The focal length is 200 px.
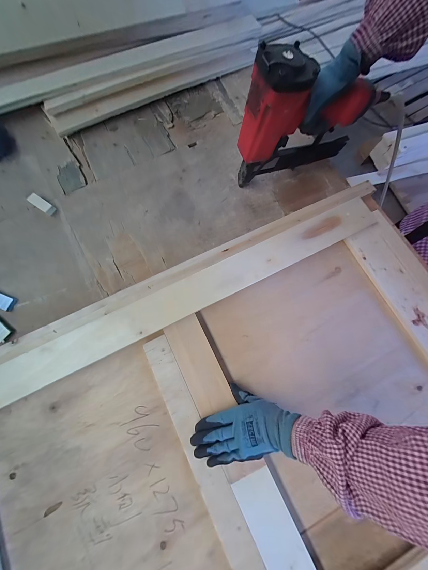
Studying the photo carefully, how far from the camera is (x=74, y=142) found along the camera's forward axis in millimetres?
516

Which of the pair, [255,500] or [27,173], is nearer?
[255,500]

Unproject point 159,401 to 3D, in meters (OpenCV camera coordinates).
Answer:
(-0.105, 0.224, 0.379)

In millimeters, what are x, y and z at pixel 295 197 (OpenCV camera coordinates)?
(210, -226, 510)

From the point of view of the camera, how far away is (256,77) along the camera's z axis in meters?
0.294

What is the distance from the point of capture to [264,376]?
15.31 inches

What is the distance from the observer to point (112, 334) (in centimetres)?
37.2

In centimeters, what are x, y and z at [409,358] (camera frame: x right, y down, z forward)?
(39.5, 14.9, 39.9)

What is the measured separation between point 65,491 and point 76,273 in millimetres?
400

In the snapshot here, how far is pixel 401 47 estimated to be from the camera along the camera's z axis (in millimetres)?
291

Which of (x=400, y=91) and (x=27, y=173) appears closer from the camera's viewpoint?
(x=27, y=173)

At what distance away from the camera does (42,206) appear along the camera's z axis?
0.463 m

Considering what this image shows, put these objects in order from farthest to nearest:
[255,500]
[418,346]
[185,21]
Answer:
[185,21]
[418,346]
[255,500]

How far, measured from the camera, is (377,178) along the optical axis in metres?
1.162

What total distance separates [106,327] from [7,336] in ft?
0.738

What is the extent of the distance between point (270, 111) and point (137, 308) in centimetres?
39.8

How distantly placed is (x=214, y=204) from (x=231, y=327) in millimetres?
302

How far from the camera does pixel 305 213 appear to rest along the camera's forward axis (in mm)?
454

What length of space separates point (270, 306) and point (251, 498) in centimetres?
33.0

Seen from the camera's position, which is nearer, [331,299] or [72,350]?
[72,350]

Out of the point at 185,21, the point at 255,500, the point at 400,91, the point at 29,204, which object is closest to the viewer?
the point at 255,500

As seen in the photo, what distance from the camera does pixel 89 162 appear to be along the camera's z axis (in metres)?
0.502

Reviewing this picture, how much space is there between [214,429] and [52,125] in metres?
0.791
